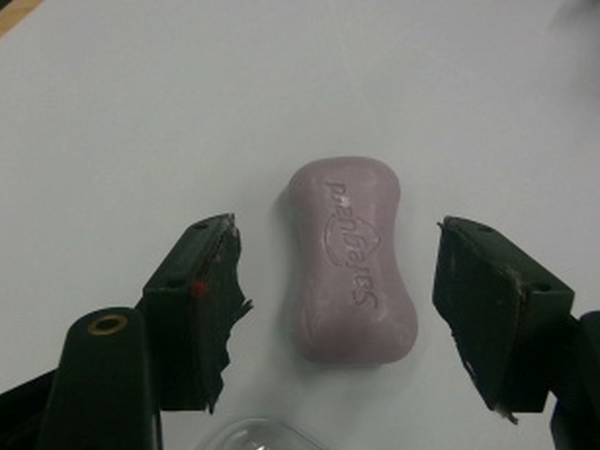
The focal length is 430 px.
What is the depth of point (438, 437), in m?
0.169
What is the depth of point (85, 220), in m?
0.223
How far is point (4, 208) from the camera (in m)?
0.230
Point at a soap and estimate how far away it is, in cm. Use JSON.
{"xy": [352, 314], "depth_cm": 15.9}
